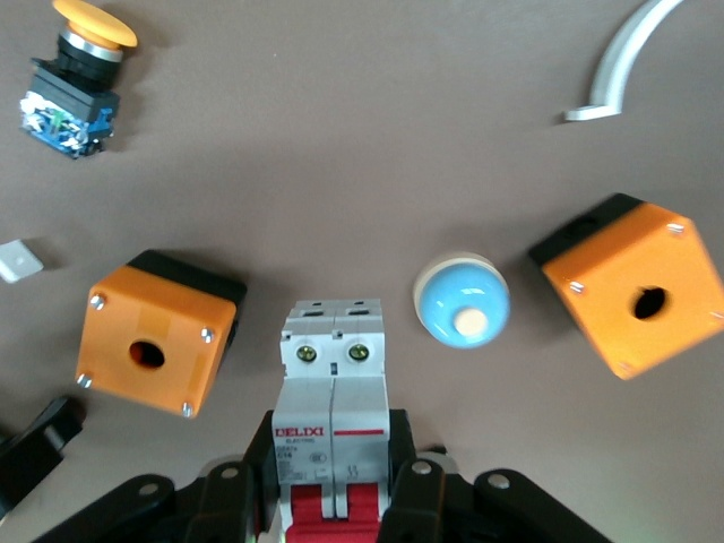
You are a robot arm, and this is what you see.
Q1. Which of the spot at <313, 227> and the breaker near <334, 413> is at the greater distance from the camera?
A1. spot at <313, 227>

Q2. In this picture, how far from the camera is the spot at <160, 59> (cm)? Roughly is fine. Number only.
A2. 25

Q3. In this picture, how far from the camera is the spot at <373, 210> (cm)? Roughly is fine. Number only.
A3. 29

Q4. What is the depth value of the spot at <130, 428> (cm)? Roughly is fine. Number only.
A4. 36

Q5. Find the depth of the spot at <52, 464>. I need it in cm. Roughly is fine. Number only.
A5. 32

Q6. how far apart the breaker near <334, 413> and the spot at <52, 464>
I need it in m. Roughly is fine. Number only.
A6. 0.30

